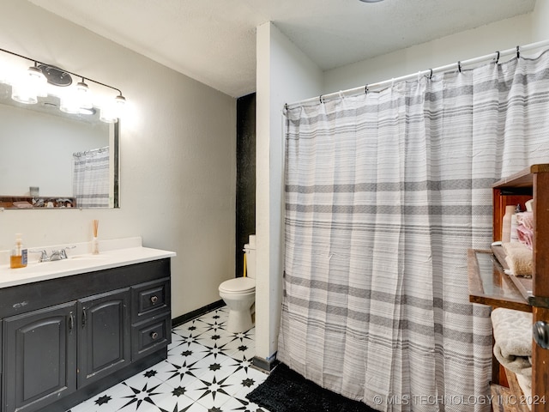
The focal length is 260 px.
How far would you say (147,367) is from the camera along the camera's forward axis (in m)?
1.93

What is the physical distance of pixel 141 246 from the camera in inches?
89.2

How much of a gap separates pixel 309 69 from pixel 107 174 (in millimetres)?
1923

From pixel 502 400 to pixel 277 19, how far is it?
95.2 inches

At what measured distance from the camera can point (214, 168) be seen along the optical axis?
298 cm

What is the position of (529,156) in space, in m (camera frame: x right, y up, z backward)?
(1.21, 0.23, -1.23)

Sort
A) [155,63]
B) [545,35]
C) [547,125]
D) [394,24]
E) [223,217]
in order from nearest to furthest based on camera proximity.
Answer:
[547,125], [545,35], [394,24], [155,63], [223,217]

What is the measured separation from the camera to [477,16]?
179 centimetres

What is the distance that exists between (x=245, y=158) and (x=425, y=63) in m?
1.97

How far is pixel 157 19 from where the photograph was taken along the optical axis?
6.07 feet

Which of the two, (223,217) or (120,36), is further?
(223,217)

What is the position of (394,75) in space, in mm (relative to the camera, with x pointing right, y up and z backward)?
(1012, 1099, -2203)

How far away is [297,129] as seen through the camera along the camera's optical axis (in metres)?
1.96

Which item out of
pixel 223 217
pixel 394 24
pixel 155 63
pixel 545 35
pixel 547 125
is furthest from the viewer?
pixel 223 217

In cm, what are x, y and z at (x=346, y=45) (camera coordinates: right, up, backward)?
(59, 132, -215)

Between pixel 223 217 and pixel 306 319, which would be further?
pixel 223 217

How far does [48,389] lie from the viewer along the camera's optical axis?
1402 mm

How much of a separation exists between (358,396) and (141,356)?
147 cm

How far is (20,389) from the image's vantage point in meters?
1.31

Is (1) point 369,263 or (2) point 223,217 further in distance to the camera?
(2) point 223,217

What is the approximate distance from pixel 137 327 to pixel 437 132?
2280 millimetres

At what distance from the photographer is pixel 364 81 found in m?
2.36

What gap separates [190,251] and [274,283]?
1.17m
